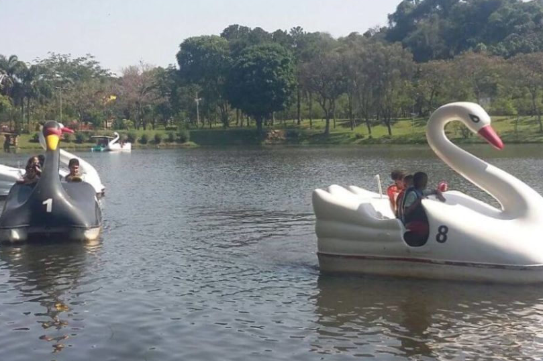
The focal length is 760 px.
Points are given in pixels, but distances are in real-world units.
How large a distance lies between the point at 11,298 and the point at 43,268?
214 cm

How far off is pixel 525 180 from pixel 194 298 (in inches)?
807

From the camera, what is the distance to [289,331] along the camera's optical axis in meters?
9.29

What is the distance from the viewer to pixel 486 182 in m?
12.2

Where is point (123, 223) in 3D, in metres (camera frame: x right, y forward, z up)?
(-3.66, 18.83, -1.06)

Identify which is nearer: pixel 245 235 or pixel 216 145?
pixel 245 235

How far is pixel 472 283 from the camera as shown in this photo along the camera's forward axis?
11.4 metres

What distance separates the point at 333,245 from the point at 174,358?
4628mm

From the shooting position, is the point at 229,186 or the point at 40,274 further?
the point at 229,186

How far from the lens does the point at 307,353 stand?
8.48 m

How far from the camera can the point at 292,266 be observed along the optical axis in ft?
43.0

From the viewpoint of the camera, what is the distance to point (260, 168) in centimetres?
3964

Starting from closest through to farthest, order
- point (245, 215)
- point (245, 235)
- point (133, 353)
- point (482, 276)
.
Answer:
1. point (133, 353)
2. point (482, 276)
3. point (245, 235)
4. point (245, 215)

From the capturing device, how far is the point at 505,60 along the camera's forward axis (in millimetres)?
78591

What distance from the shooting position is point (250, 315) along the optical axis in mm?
9971

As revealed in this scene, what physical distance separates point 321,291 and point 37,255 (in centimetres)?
595

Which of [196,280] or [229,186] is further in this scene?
[229,186]

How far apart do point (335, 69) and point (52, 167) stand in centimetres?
6638

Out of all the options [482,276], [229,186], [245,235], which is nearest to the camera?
[482,276]

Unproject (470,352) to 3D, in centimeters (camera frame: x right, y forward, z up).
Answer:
(221, 843, -192)

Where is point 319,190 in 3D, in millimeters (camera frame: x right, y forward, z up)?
(797, 12530, -161)

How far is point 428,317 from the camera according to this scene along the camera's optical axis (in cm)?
987

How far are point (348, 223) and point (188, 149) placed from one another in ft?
196
